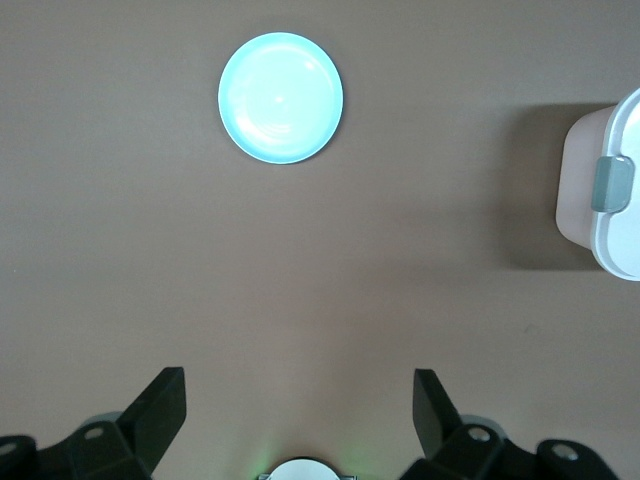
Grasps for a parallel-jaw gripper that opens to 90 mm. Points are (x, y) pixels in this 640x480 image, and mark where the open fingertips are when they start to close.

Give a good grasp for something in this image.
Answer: [[217, 91], [274, 105]]

